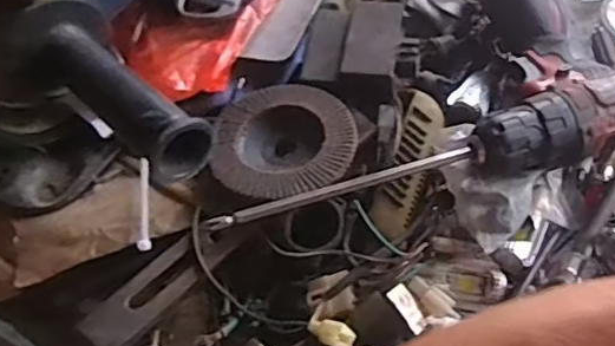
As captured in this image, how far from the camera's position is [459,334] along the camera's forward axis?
10.53 inches

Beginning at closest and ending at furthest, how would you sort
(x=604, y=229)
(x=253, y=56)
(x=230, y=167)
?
(x=604, y=229)
(x=230, y=167)
(x=253, y=56)

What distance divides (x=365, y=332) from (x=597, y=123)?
0.206 metres

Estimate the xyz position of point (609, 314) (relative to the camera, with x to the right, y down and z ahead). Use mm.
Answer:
(127, 59, 257)

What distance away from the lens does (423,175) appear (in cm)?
44.5

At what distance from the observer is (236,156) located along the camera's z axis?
0.457 meters

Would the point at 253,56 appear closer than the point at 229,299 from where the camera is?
No

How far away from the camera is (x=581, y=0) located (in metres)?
0.573

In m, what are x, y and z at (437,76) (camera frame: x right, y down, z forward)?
(0.098, -0.073, 0.497)

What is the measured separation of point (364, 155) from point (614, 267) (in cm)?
18.9

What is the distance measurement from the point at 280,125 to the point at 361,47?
0.275 ft

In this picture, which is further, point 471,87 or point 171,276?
point 471,87

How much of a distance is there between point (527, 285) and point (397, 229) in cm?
9.3

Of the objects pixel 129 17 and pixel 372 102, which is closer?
pixel 372 102

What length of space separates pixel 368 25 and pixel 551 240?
20.9cm

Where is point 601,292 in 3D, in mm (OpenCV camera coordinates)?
(127, 51, 265)

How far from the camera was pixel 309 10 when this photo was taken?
1.824 feet

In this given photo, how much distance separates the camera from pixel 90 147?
49.9 centimetres

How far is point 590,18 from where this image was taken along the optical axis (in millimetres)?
549

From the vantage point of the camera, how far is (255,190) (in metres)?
0.440

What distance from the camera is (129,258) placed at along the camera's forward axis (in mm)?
447

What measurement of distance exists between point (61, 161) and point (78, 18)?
0.316ft

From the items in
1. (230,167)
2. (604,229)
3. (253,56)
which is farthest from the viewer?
(253,56)
